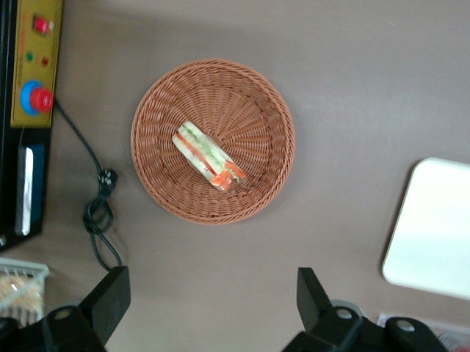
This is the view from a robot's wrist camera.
- How far must the arm move sideways so the gripper is aligned with the basket near [257, 192], in cm? Return JSON. Use signs: + is right.
- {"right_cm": 5.3}
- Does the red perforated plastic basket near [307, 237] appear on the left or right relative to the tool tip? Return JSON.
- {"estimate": null}
